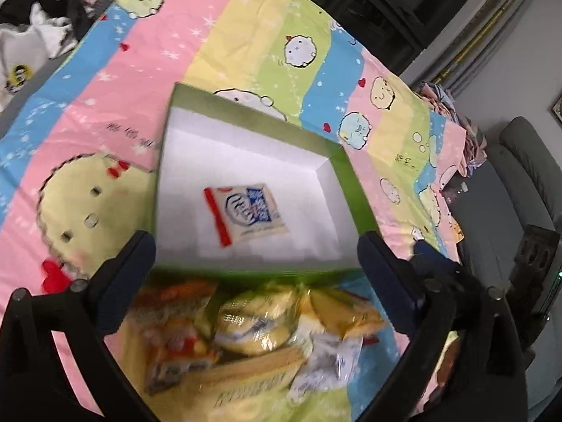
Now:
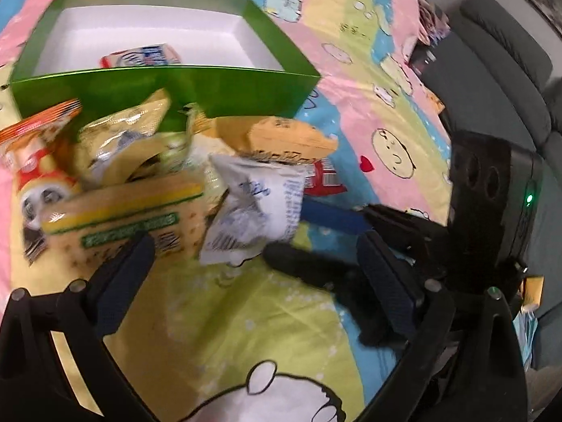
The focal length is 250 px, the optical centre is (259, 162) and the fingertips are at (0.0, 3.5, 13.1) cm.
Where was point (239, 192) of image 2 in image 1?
[323, 357]
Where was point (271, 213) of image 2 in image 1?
[343, 377]
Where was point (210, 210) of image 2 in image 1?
[300, 365]
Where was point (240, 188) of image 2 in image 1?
[326, 356]
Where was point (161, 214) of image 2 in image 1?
[272, 375]
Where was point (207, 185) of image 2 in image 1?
[306, 355]
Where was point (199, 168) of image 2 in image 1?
[301, 342]
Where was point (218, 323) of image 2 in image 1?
out of view
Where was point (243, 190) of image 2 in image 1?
[327, 358]
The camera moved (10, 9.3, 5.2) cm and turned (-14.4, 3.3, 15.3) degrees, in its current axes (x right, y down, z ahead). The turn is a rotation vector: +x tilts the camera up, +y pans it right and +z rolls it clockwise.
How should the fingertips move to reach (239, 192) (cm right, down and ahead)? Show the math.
In image 1: (323, 357)
Lens distortion: too large to triangulate
Depth ≈ 16.1 cm
Right of the camera = (x - centre x) * depth / focal length = (239 - 259) * 16.1 / 250 = -1.3 cm
Down from the camera = (y - centre y) * depth / focal length = (192 - 162) * 16.1 / 250 = 1.9 cm
From the fingertips = (right, down, depth) - fingertips = (-1.3, 1.9, 16.1) - (0.0, 3.5, 13.1) = (-1.3, -1.6, 3.0) cm
Between the fingers? no
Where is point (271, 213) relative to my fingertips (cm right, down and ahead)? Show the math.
In image 1: (343, 377)
Lens distortion: too large to triangulate
Depth ≈ 14.9 cm
Right of the camera = (x - centre x) * depth / focal length = (271 - 259) * 14.9 / 250 = 0.7 cm
Down from the camera = (y - centre y) * depth / focal length = (213 - 162) * 14.9 / 250 = 3.0 cm
From the fingertips = (right, down, depth) - fingertips = (0.7, 3.0, 14.9) - (0.0, 3.5, 13.1) = (0.7, -0.5, 1.8) cm
Between the fingers? no
